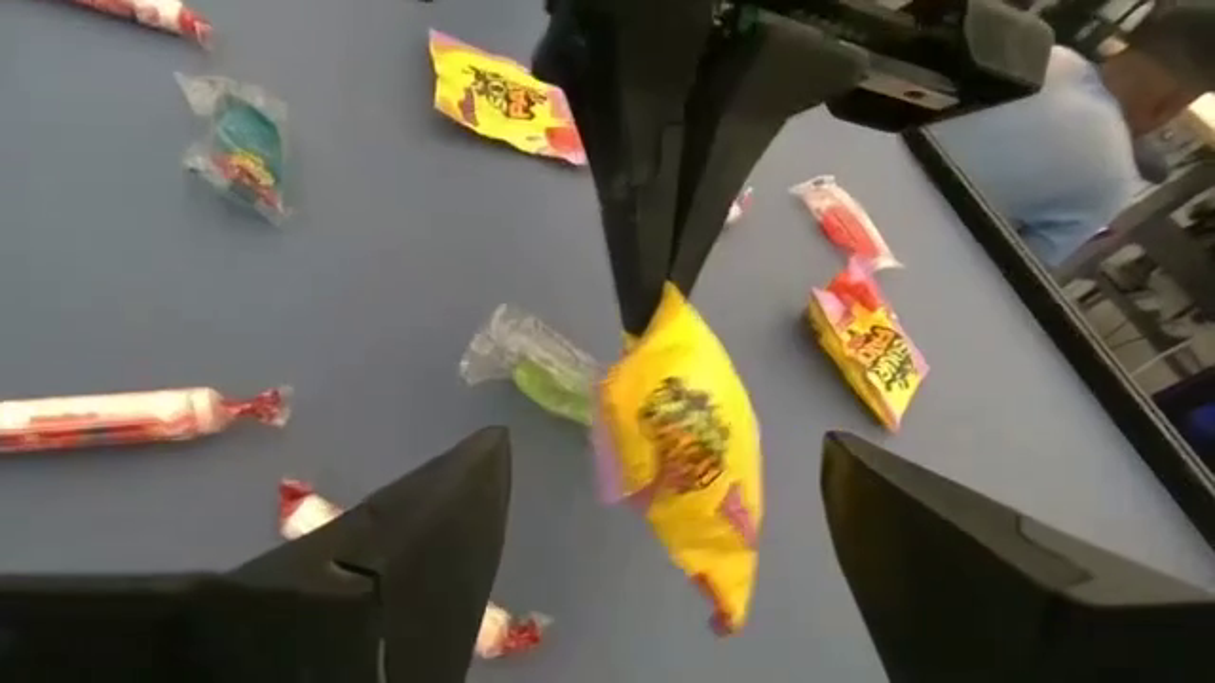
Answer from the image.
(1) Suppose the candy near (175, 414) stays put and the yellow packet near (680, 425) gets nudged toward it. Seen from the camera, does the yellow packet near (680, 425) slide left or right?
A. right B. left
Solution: B
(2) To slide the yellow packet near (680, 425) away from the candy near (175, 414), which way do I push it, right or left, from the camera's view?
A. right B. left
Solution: A
